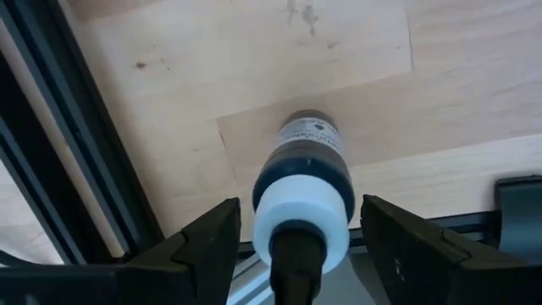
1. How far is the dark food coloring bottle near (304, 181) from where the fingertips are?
2.3 cm.
